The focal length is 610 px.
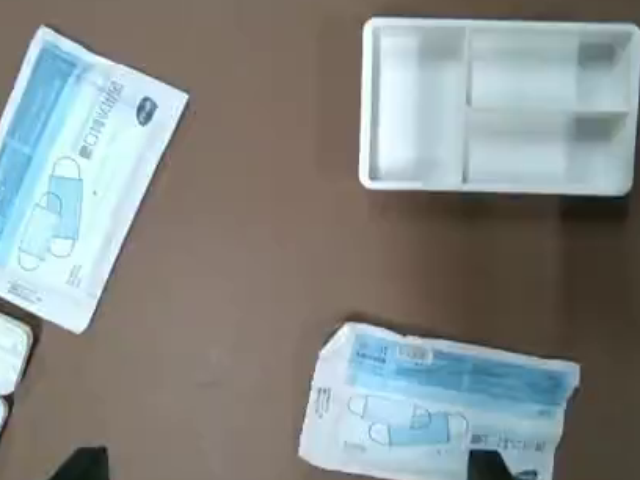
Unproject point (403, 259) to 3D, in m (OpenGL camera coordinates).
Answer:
(0.078, -0.019, -0.566)

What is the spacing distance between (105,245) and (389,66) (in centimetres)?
30.7

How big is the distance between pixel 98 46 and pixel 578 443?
58.3 cm

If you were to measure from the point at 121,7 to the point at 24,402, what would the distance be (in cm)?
38.5

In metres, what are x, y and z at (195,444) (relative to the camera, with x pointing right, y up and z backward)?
(-0.121, -0.199, -0.583)

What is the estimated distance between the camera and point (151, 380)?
58.0 centimetres

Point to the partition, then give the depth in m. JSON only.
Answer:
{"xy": [499, 107], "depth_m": 0.551}

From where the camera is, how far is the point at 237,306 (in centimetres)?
57.3

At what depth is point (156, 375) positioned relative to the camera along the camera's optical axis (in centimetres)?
57.9

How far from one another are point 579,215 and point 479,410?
0.203m

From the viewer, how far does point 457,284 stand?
0.566 meters

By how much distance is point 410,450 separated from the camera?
565 millimetres

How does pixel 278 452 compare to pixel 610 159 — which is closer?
pixel 610 159

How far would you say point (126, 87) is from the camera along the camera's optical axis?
0.556m

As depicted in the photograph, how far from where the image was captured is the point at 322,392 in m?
0.568

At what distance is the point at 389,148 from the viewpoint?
0.556 meters
